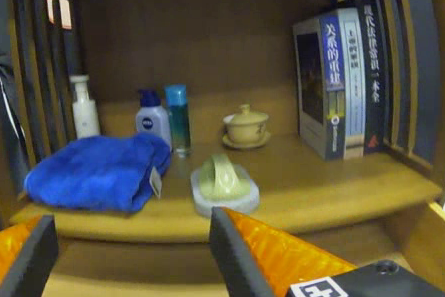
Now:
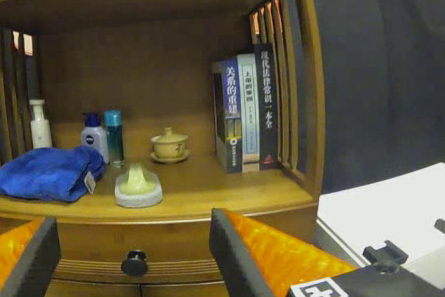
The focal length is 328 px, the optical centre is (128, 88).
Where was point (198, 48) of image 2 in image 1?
[274, 8]
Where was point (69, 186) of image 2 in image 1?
[131, 192]
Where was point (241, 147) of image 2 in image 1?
[344, 127]
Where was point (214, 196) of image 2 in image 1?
[322, 194]
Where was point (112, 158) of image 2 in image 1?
[175, 145]
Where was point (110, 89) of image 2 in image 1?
[169, 61]
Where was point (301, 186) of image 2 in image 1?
[425, 175]
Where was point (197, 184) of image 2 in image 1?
[289, 177]
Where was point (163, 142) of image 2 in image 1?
[239, 123]
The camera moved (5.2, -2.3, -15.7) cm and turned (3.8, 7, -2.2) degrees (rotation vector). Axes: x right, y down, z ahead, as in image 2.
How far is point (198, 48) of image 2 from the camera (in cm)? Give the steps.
Match in image 1: (274, 8)
Lens distortion: too large to triangulate
Depth ≈ 80.5 cm
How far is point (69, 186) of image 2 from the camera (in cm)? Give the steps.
Match in image 1: (131, 192)
Lens distortion: too large to triangulate
Depth ≈ 51.8 cm
